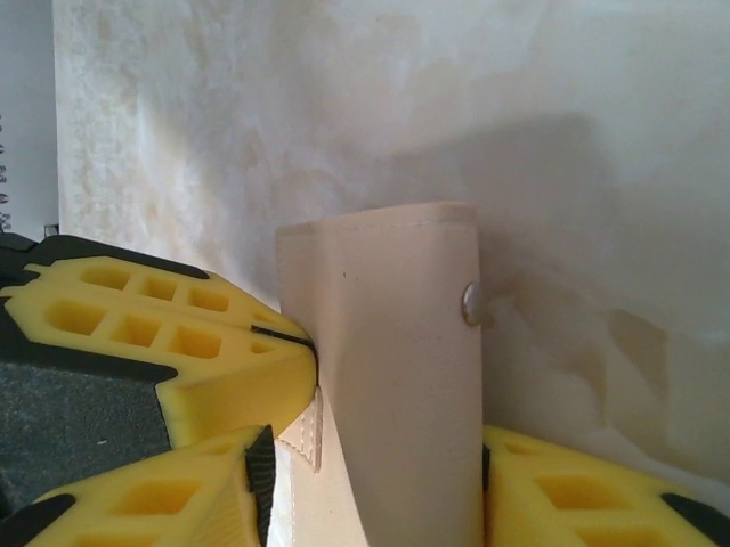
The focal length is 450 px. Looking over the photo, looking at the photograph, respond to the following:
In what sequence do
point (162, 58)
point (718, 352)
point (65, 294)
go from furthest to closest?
point (162, 58)
point (65, 294)
point (718, 352)

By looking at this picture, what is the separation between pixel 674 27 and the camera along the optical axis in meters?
0.065

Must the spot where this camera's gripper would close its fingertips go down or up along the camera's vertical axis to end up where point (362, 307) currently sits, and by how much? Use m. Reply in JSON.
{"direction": "up", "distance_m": 0.030}

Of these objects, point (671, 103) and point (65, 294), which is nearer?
point (671, 103)

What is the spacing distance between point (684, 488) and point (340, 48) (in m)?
0.120

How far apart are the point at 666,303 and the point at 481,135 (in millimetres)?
45

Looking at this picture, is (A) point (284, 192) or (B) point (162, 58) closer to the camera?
(A) point (284, 192)

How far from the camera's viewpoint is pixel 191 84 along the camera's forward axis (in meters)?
0.191

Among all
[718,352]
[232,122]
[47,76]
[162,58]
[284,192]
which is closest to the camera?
[718,352]

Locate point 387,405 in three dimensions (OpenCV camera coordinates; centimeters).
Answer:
(0.4, 2.2, 7.9)

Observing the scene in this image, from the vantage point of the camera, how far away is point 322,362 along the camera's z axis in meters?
0.107

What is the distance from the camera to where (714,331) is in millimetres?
65

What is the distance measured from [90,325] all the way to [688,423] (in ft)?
0.368

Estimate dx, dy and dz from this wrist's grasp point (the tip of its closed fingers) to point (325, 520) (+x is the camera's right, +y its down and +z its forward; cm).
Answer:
(-1.1, 2.5, 1.8)

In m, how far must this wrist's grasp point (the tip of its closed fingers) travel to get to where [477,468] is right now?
0.025

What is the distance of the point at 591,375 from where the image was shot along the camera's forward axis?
0.260 ft

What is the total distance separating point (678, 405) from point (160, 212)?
236 millimetres

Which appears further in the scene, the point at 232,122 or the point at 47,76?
the point at 47,76

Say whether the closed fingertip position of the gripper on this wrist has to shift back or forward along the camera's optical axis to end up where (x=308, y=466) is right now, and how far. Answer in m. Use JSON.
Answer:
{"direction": "forward", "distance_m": 0.026}

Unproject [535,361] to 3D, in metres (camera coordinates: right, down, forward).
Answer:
(0.033, 0.016, 0.087)

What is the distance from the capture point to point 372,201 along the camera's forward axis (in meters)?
0.116

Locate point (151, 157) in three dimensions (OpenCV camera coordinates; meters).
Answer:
(-0.114, -0.064, 0.237)

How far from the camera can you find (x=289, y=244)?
0.395ft

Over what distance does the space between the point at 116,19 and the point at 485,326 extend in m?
0.282

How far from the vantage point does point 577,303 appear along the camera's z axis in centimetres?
8.0

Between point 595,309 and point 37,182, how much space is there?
2.076ft

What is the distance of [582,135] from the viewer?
2.98 inches
